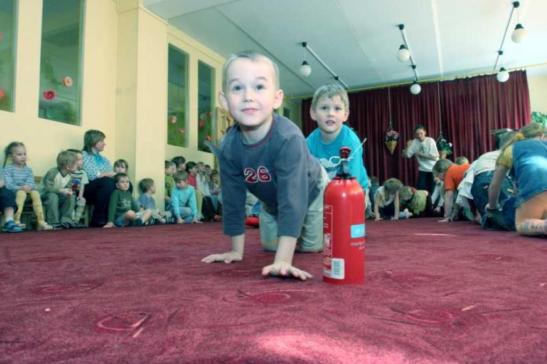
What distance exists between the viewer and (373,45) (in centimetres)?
619

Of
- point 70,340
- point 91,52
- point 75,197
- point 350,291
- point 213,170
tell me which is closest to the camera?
point 70,340

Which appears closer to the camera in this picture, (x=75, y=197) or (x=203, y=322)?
(x=203, y=322)

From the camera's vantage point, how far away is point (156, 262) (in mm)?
1379

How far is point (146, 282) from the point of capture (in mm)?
1019

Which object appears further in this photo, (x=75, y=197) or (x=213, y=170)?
(x=213, y=170)

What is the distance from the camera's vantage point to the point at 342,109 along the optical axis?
205 centimetres

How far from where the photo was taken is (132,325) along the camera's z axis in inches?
25.9

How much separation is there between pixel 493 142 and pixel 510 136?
235 inches

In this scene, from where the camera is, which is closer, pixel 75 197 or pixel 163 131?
pixel 75 197

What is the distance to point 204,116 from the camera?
21.0 feet

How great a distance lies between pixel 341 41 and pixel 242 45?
1.61m

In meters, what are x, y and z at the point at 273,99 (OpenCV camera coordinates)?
(0.00, -0.26, 1.22)

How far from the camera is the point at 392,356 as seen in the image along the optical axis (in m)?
0.51

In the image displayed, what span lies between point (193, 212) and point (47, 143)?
5.80 ft

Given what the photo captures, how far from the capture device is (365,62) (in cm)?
697

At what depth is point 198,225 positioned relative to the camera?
4118mm

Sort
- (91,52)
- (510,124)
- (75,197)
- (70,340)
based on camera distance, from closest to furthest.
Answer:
(70,340), (75,197), (91,52), (510,124)

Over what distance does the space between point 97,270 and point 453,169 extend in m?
4.00

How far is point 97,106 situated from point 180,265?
394 cm

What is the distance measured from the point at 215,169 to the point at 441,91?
16.7 ft

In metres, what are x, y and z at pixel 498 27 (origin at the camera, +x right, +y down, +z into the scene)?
(3.27, -2.24, 5.58)

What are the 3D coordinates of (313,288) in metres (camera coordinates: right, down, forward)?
(0.10, 0.25, 0.92)
